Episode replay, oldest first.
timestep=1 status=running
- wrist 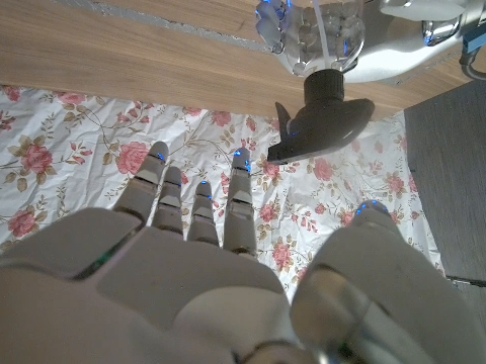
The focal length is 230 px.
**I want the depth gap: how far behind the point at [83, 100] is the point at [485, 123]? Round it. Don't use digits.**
ninety-five centimetres

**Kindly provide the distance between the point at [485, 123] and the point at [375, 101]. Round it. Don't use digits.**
one hundred thirty-three centimetres

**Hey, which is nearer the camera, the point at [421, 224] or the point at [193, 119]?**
the point at [193, 119]

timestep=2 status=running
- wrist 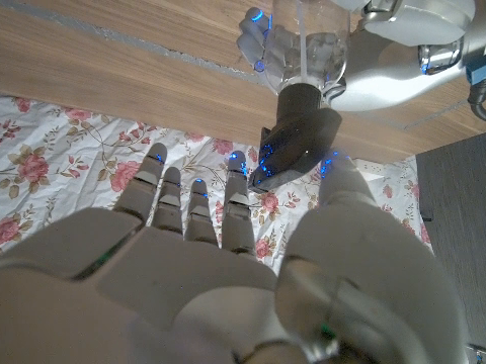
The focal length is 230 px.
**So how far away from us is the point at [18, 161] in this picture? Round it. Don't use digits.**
forty-eight centimetres

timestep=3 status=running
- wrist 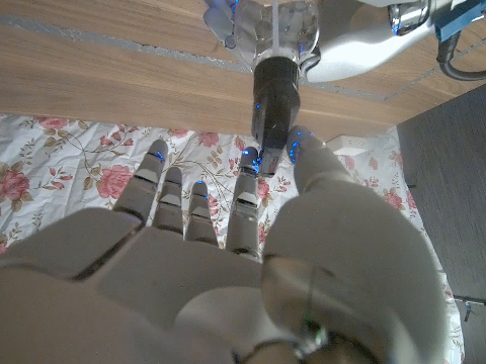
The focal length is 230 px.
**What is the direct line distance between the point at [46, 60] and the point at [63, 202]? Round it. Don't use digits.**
twenty-seven centimetres

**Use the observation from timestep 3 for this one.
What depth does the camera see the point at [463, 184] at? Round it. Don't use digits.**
one hundred fifty-three centimetres

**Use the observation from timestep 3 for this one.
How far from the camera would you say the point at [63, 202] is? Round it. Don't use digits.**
forty-nine centimetres

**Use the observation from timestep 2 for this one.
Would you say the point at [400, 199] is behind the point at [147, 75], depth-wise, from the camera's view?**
yes

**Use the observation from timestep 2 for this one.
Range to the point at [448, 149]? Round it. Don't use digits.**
one hundred sixty-eight centimetres

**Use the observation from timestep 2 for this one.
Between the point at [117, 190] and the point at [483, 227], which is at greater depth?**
the point at [483, 227]

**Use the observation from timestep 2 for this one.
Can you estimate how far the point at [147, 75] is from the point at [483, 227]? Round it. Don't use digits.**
two hundred two centimetres

